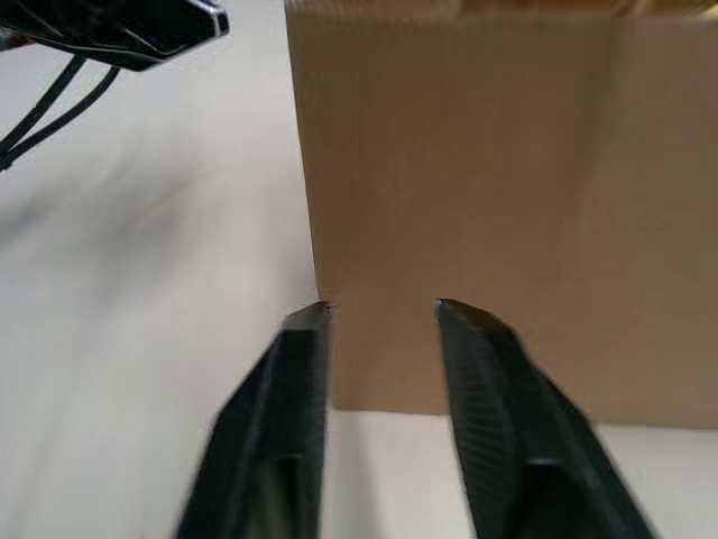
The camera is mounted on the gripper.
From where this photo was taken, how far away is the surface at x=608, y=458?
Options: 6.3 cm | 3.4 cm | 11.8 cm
6.3 cm
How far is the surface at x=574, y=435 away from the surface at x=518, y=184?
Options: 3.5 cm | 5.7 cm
5.7 cm
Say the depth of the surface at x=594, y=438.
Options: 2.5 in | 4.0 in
2.5 in
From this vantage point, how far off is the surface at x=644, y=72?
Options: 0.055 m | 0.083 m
0.083 m
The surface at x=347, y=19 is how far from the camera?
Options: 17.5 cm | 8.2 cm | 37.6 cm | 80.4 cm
8.2 cm
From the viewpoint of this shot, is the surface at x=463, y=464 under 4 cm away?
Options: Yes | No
No
